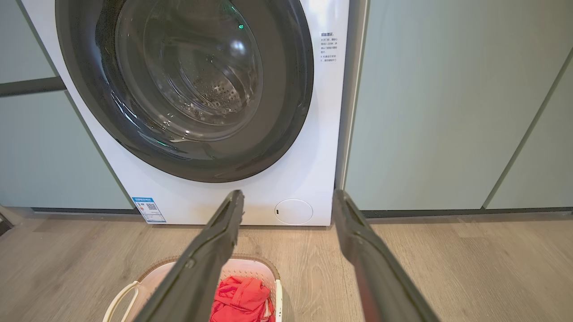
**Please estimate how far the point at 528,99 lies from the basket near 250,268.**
736 mm

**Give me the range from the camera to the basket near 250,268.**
480 mm

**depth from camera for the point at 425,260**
598 mm

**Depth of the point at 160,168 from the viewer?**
541 mm

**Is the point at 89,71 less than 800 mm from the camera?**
yep

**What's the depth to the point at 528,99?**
474 mm

